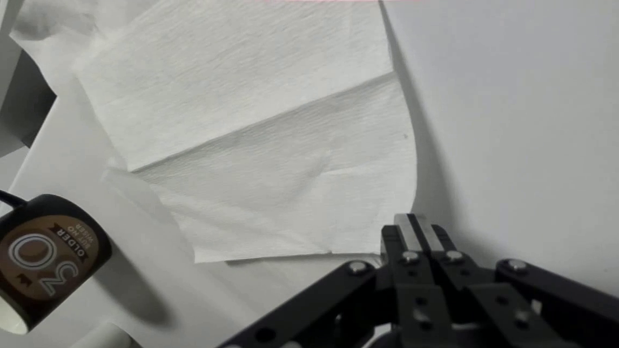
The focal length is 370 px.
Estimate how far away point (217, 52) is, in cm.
19.2
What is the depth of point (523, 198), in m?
0.188
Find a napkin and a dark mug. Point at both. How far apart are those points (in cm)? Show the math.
Napkin: pixel (300, 178), depth ≈ 22.5 cm
Dark mug: pixel (50, 260), depth ≈ 30.7 cm
Gap in the image plane ≈ 22.6 cm
Depth gap = 30.7 - 22.5 = 8.2 cm
Total distance = sqrt(gap in the image plane^2 + depth gap^2) = sqrt(22.6^2 + 8.2^2) = 24.0 cm
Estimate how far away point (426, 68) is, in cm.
16.7
